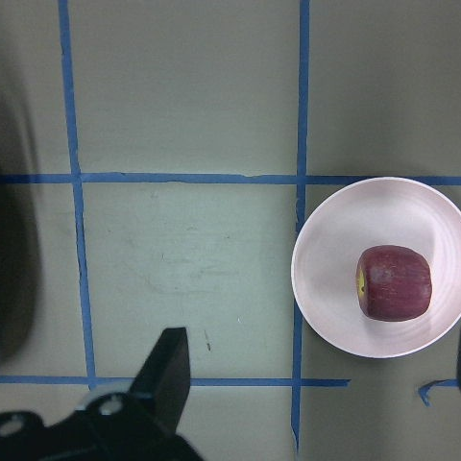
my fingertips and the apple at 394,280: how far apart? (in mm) 273mm
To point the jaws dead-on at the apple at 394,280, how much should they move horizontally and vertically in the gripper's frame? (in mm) Right by 79mm, then down by 63mm
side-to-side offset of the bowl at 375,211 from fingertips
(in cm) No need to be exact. Right by 7cm
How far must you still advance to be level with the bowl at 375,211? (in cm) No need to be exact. 33cm
